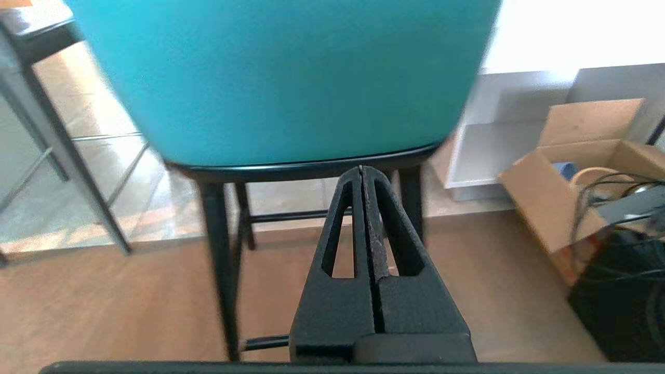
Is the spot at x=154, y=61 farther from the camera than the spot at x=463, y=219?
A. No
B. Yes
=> A
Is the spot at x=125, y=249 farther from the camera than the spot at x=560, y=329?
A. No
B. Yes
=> B
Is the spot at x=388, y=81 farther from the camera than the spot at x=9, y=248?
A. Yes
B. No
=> B
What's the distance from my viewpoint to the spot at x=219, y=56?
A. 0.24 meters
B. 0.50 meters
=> A
